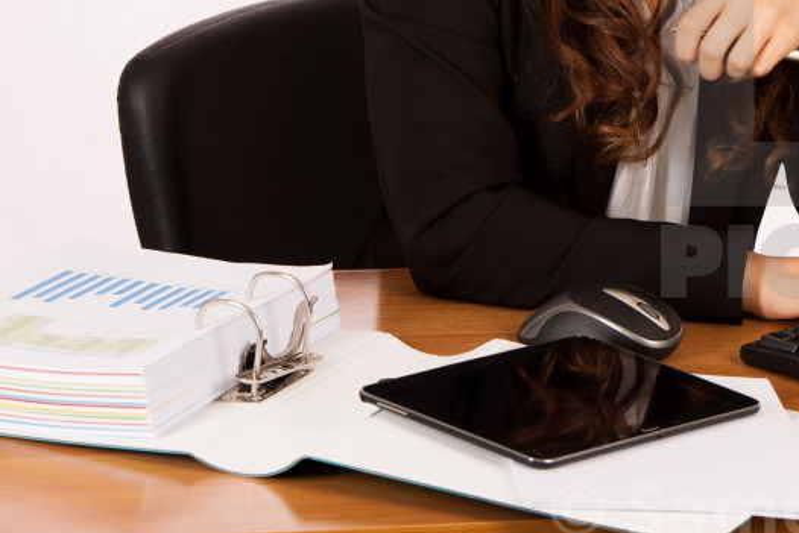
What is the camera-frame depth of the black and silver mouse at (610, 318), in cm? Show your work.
Opposite edges: (527, 317), (682, 334)
Real span parallel to the image plane: about 12.1 cm
Span in pixels = sqrt((682 - 527)^2 + (334 - 317)^2) = 156 px
Focal length: about 4190 px
Distance from the camera = focal length * real span / span in pixels = 4190 * 12.1 / 156 = 325.0 cm
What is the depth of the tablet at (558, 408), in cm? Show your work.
Opposite edges: (360, 393), (757, 411)
Real span parallel to the image plane: about 29.0 cm
Span in pixels = sqrt((757 - 360)^2 + (411 - 393)^2) = 397 px
Distance from the camera = focal length * real span / span in pixels = 4190 * 29.0 / 397 = 306.1 cm
